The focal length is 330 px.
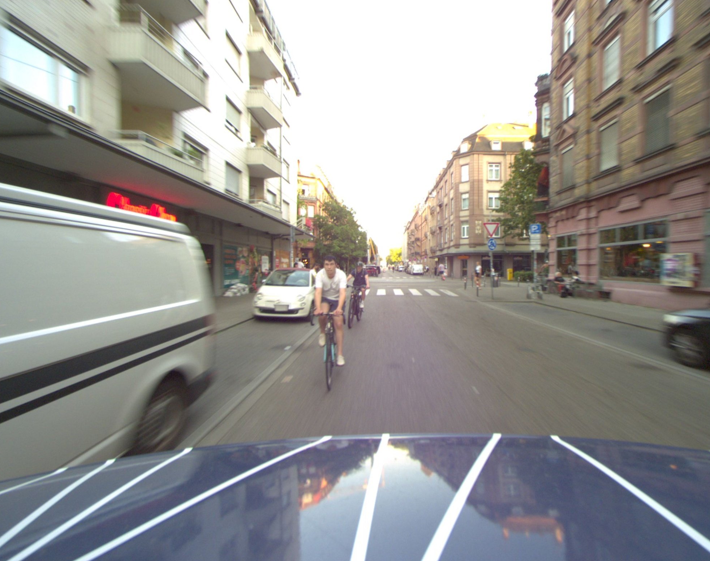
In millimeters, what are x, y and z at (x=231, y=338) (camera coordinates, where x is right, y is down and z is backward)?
(-2764, 1315, -7903)

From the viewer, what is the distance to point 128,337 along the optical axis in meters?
2.52

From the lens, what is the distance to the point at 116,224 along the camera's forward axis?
9.15 metres

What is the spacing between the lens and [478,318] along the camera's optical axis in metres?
10.5

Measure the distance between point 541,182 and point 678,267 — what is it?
10551mm

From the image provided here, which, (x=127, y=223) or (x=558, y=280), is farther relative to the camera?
(x=558, y=280)

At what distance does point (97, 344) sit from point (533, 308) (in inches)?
534

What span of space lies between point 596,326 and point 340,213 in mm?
47226

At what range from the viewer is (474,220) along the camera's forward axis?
38454 mm

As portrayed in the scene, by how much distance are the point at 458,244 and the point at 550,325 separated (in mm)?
32431

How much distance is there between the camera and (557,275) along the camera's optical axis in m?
15.3

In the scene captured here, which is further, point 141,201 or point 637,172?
point 637,172

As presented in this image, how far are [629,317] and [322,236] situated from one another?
46.1m

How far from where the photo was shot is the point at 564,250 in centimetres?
1557

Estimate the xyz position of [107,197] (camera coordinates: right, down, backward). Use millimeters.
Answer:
(-6126, -2108, -8860)

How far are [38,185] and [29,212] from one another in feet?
2.09

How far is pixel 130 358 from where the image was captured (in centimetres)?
250

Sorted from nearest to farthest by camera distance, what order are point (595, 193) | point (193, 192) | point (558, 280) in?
point (193, 192) → point (595, 193) → point (558, 280)

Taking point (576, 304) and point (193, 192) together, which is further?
point (576, 304)

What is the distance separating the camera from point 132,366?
245cm

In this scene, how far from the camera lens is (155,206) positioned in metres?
10.8

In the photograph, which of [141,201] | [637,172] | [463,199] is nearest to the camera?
[141,201]

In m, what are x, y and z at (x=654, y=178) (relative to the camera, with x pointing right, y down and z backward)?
(10.08, -3.41, -9.94)
